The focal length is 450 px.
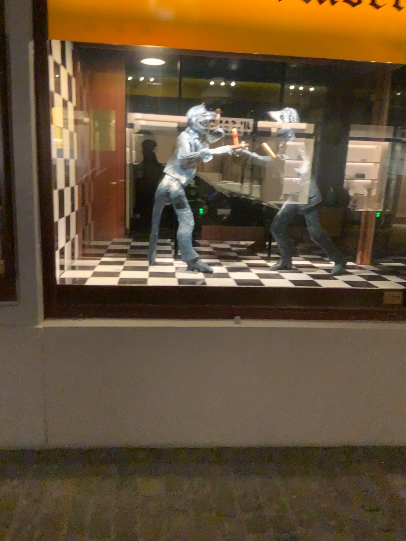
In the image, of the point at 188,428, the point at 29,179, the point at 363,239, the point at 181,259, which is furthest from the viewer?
the point at 363,239

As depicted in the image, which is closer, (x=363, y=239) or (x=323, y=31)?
(x=323, y=31)

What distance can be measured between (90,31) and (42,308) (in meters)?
1.25

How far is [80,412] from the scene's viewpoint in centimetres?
219

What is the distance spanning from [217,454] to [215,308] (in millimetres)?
718

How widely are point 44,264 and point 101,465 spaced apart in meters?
0.97

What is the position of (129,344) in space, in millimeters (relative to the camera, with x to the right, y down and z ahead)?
(-348, 380, 2139)

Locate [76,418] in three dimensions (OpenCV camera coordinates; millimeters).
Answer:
(-613, 749, 2189)

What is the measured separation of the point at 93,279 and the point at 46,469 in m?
0.90

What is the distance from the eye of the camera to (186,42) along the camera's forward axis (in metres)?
1.98

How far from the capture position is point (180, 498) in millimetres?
1896

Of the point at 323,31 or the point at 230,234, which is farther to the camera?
the point at 230,234

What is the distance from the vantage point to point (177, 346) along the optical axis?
2.17 meters

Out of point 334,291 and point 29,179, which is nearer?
point 29,179

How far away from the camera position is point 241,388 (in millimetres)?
2252

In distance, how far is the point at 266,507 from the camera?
6.20 feet

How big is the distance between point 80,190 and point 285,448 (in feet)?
6.53

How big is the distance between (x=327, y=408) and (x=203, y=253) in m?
1.44

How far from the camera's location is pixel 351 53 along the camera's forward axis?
6.88 ft

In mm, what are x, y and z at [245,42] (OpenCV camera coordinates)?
(192, -989, 2000)

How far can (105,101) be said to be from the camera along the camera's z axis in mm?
2875

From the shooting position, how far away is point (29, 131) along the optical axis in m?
1.89

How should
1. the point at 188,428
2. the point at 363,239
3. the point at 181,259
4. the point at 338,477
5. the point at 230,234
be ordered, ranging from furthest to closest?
1. the point at 230,234
2. the point at 363,239
3. the point at 181,259
4. the point at 188,428
5. the point at 338,477
